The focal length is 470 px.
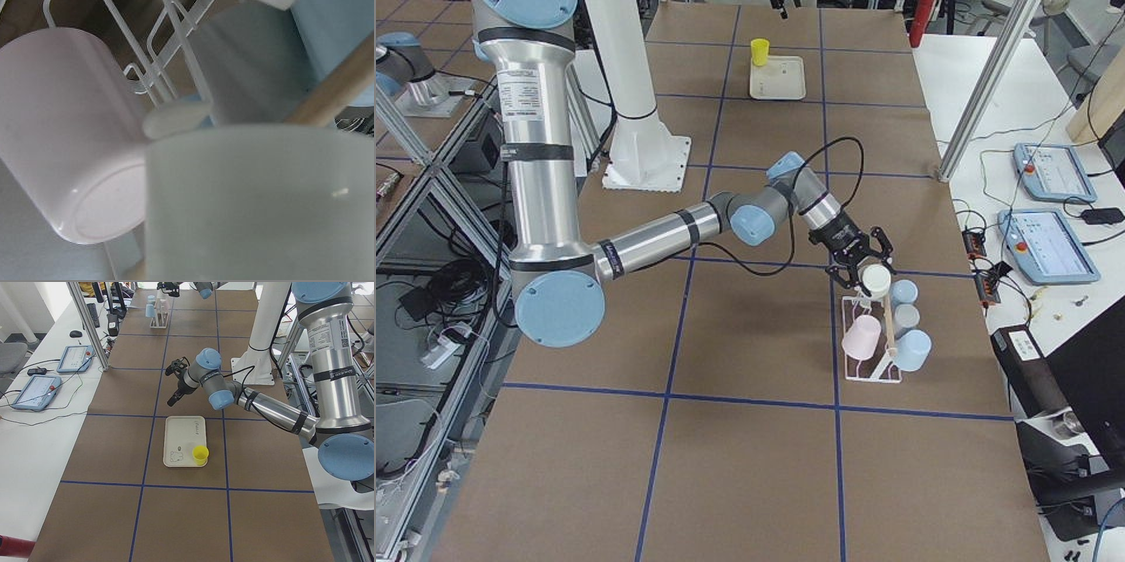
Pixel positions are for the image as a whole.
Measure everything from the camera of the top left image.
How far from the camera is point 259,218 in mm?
101

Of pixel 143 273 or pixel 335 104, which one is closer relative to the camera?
pixel 335 104

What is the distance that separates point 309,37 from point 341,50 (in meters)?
0.022

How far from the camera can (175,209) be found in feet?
0.366

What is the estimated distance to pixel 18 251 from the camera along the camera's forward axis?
0.560 m

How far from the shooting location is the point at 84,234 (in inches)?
8.24

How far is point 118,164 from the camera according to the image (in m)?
0.193

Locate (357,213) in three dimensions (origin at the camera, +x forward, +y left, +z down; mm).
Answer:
(106, -38, 17)

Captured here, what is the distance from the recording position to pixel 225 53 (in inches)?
9.42

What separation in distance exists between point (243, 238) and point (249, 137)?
0.021 meters

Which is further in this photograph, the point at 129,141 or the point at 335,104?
the point at 129,141

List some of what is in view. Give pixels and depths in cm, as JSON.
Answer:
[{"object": "grey cup", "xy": [244, 65], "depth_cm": 23.3}, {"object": "pink cup", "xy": [59, 136], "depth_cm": 19.5}]

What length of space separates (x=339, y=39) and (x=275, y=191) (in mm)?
125

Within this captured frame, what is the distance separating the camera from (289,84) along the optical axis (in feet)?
0.745

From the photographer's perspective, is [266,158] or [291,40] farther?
[291,40]

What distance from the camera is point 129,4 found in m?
0.324

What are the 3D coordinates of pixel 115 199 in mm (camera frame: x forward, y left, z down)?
(204, 30, 25)

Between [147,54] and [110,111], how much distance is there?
0.177m
